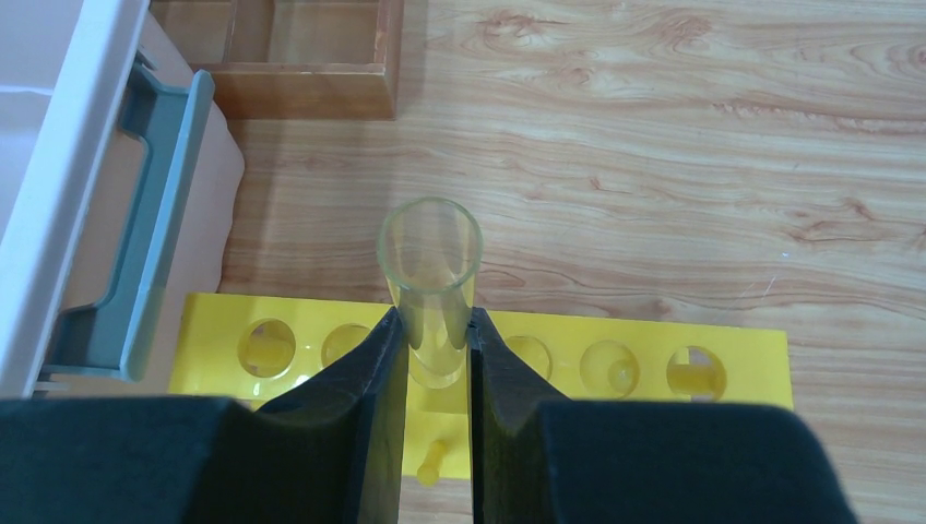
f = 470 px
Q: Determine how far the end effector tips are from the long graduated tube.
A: The gap is 3.5 centimeters.
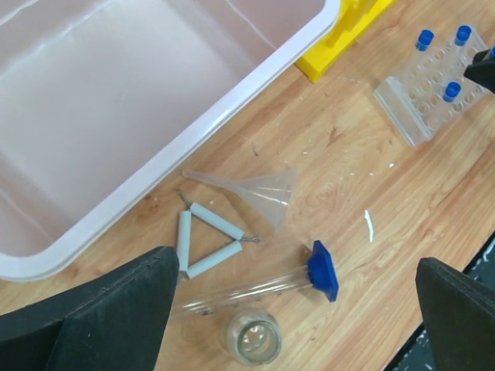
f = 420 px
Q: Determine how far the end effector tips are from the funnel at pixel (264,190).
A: The gap is 26.6 centimeters.
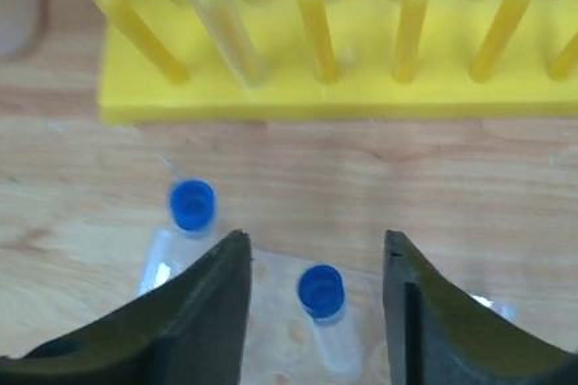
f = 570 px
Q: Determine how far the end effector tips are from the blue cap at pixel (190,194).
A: The gap is 4.0 centimeters.
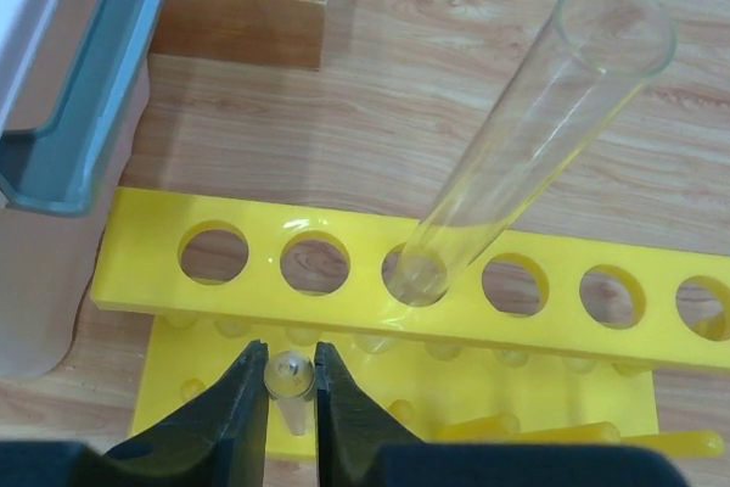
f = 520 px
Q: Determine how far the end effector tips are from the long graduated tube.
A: The gap is 9.3 centimeters.
